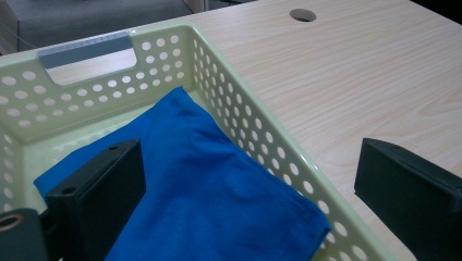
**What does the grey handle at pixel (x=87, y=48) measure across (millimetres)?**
16 millimetres

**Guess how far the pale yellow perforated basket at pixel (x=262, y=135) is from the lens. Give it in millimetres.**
Looks like 185 millimetres.

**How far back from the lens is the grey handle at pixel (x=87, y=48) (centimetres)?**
Roughly 21.5 centimetres.

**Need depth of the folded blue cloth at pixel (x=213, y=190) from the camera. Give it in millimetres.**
189 millimetres, roughly.

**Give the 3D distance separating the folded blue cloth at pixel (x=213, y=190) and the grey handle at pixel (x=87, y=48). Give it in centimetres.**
It's about 17.2 centimetres.

